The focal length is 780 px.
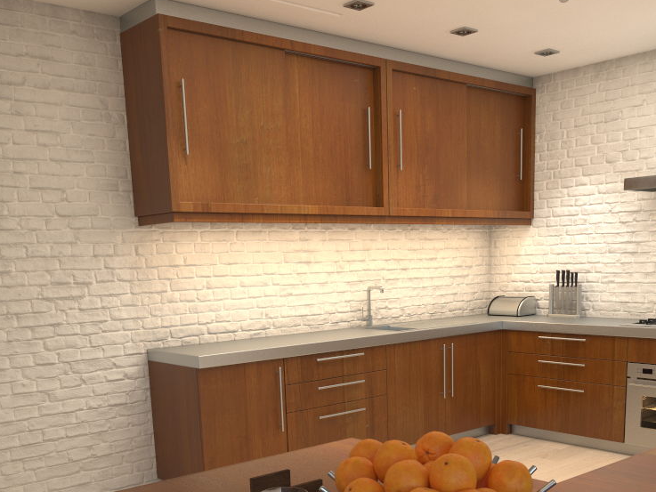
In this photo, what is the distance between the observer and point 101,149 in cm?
471

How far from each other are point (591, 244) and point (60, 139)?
3.93 meters

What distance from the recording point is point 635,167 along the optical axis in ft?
19.4

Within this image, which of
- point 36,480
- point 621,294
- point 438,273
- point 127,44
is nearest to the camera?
point 36,480

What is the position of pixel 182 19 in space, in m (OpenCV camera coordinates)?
(-0.78, -1.19, 4.57)

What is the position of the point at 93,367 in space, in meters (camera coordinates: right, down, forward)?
(-1.38, 0.71, 4.57)

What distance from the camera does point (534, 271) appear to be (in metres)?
6.58

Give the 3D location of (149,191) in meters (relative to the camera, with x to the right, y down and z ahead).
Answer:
(-1.02, -0.30, 4.65)

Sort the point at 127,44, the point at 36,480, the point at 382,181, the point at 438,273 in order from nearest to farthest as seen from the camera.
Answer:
1. the point at 36,480
2. the point at 127,44
3. the point at 382,181
4. the point at 438,273

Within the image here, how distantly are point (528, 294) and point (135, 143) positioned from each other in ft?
11.5

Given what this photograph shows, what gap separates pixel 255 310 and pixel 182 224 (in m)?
0.77

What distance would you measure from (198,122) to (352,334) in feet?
5.61

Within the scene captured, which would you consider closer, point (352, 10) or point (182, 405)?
point (182, 405)

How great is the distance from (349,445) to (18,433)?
288cm

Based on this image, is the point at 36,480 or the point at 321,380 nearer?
the point at 36,480

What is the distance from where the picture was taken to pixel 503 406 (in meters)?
6.05

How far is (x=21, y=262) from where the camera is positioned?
4367 mm

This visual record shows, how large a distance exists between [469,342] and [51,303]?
2998 mm

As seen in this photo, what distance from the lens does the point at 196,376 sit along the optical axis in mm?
4350

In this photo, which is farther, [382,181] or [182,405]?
[382,181]

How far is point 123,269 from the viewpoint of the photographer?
474cm

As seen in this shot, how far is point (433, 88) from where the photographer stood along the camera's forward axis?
232 inches

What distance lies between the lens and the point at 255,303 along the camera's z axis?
17.5ft
